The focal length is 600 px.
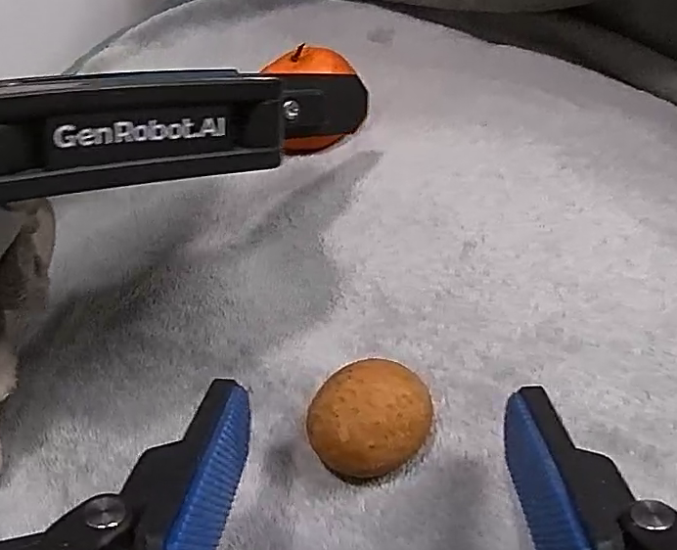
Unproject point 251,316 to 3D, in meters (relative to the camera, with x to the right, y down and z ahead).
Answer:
(-0.026, 0.012, 0.178)

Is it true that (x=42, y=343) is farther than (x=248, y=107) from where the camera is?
Yes

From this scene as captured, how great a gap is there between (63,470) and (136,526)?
0.093 meters

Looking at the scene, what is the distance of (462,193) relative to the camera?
189 mm

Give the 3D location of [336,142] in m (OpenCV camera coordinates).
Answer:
(-0.001, -0.049, 0.218)

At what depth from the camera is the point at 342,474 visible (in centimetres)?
13.7

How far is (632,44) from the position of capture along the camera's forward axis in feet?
0.678

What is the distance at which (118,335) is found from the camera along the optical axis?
0.182 metres

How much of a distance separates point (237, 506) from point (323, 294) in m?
0.066

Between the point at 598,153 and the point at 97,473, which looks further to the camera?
the point at 598,153

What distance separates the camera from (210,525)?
0.094 m

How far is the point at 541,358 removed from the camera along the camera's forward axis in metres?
0.149

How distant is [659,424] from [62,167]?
14.3 cm

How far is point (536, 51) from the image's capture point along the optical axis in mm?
230

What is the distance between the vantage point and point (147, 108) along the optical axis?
108 mm

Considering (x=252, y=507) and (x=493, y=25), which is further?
(x=493, y=25)

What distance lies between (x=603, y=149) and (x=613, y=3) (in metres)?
0.064
